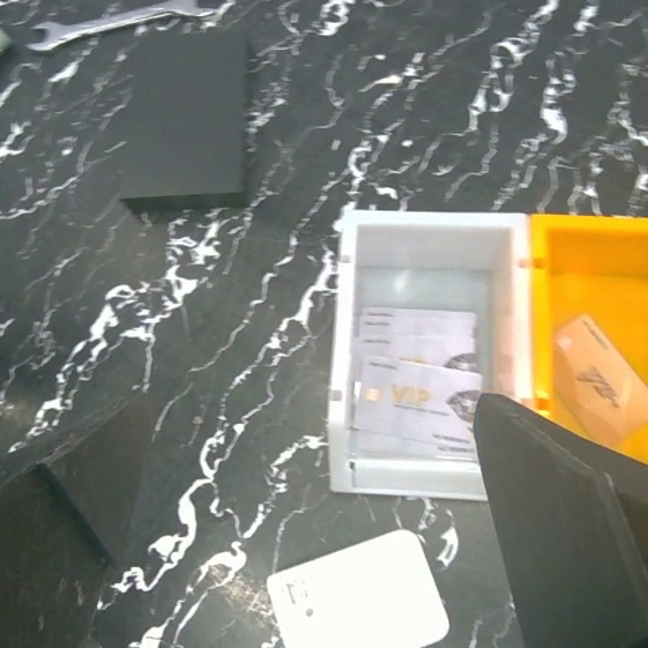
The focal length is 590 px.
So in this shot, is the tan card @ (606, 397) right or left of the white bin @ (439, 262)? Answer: right
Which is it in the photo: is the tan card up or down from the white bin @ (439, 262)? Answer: down
